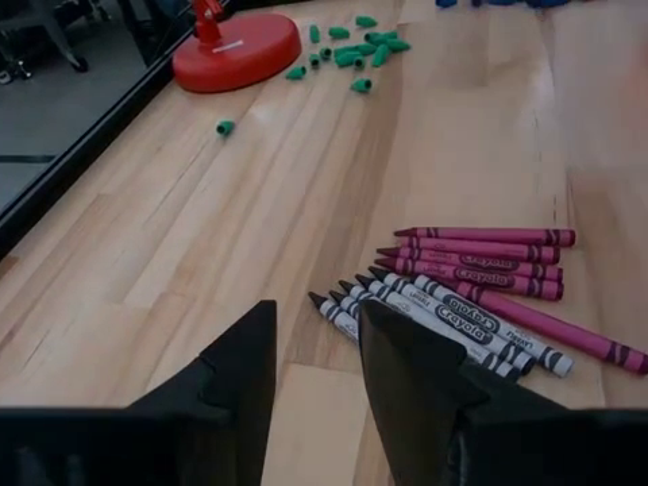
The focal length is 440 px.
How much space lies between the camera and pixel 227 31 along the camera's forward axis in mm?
495

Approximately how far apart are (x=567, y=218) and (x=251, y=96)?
30.2 cm

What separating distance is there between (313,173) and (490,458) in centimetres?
28.1

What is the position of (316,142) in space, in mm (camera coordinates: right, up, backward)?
(-7, 80, -352)

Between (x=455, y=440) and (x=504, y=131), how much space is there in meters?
0.299

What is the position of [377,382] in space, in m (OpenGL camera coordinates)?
(0.011, -0.030, -0.093)

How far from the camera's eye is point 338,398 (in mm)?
200

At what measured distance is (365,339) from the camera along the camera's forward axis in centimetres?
10.1

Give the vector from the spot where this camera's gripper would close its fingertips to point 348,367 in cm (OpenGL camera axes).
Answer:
(1.1, -4.0, -10.0)

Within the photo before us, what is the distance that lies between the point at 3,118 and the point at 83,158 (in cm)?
311.3

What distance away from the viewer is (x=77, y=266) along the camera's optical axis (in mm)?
294

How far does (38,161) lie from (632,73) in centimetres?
258.0

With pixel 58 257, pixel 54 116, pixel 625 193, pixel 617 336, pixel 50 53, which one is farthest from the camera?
pixel 50 53

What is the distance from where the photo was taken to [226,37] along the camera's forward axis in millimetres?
485

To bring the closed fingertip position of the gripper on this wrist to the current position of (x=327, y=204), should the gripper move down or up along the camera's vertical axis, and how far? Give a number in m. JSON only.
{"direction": "up", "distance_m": 0.046}

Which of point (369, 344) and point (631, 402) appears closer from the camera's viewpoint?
point (369, 344)

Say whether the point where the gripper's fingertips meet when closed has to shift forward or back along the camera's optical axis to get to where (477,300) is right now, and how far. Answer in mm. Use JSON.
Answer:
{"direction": "forward", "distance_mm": 111}

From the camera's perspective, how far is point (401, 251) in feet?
0.817

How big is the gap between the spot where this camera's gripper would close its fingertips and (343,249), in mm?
157

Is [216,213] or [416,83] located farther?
[416,83]

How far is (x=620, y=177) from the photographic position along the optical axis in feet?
0.889

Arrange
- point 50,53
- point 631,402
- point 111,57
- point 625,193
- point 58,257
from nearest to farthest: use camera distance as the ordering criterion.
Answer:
point 631,402 → point 625,193 → point 58,257 → point 111,57 → point 50,53

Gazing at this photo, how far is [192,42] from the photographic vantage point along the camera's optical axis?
493mm

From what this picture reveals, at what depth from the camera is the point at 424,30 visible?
1.522ft

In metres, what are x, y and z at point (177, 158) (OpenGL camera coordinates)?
(-0.129, 0.074, -0.374)

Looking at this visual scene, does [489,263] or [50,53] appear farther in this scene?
[50,53]

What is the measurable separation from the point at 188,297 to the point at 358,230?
0.112 m
